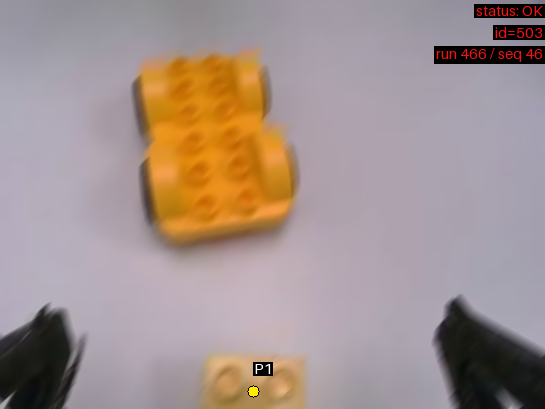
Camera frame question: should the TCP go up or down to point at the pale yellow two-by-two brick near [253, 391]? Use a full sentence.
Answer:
For pointing at the pale yellow two-by-two brick near [253, 391], the required shift in the wrist image is down.
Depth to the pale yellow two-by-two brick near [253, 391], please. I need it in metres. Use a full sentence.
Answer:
The z-distance from the camera to the pale yellow two-by-two brick near [253, 391] is 0.114 metres.
